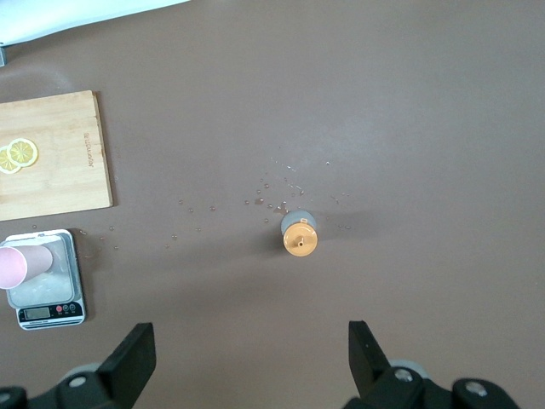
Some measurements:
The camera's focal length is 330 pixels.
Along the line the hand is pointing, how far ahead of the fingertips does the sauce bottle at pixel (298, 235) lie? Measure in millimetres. Roughly 349 mm.
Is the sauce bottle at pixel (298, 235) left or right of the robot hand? Right, as far as I can tell.
